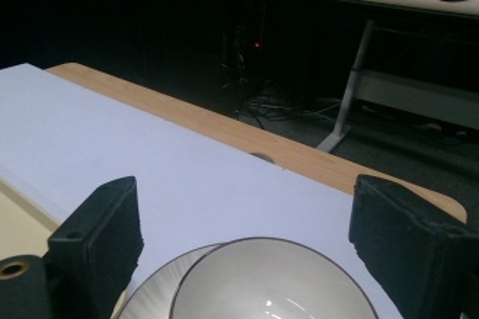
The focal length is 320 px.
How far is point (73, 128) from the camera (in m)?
0.458
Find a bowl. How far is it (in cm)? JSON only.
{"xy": [272, 306], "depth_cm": 18.7}
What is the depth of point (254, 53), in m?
1.960
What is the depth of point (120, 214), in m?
0.080
